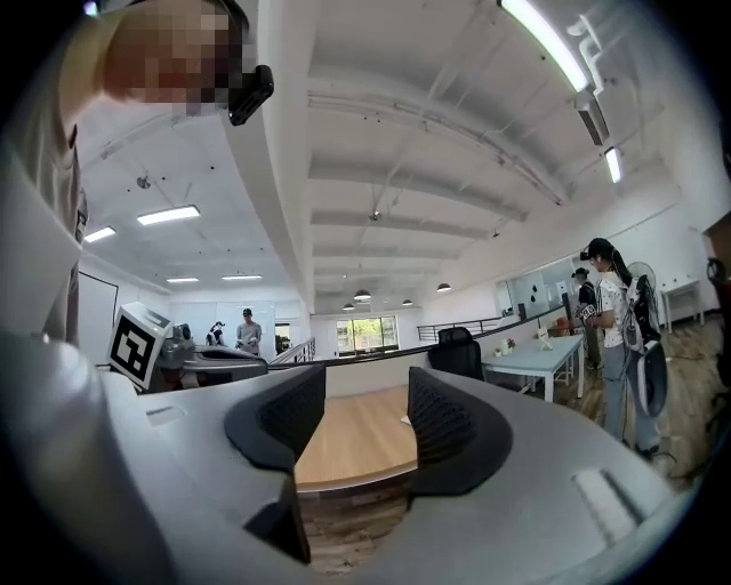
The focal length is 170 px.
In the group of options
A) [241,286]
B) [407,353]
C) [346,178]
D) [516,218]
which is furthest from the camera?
[241,286]

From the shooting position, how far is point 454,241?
17.995 feet

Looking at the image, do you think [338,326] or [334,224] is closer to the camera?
[334,224]

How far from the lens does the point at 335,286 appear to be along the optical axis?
20.297ft

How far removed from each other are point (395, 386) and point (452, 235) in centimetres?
524.8

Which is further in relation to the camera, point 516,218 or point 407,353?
point 516,218

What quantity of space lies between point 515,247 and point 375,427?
617.9cm

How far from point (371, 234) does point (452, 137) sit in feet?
10.561

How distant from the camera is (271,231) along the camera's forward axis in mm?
1473

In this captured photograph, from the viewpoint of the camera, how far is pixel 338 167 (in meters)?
2.465

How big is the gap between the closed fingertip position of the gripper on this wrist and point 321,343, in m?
5.793

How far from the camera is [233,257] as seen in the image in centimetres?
477.4

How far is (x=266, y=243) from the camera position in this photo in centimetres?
442.6

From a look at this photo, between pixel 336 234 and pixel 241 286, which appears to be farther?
pixel 241 286

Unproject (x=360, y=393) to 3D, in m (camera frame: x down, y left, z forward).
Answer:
(0.812, 0.033, 1.212)

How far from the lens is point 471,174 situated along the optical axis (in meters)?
2.628

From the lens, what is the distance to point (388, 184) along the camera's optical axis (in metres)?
2.734

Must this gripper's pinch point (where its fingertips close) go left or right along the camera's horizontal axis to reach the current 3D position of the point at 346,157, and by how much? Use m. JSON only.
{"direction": "left", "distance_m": 0.269}

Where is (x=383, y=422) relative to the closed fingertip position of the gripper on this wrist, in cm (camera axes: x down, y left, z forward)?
(64.4, -10.4, 66.0)

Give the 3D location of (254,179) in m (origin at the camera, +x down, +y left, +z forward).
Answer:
(-0.688, 0.700, 0.883)

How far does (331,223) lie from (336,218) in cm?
15.9

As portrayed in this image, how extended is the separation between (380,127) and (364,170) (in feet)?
2.709

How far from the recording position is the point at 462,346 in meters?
1.423

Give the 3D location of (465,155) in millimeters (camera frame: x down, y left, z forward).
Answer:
(-2201, -1675, 2217)

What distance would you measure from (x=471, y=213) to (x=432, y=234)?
131.1 cm

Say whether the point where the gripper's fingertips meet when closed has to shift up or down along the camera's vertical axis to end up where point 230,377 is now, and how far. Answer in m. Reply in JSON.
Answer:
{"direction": "down", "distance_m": 0.052}

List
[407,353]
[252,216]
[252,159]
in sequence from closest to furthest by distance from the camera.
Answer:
[252,159] < [407,353] < [252,216]
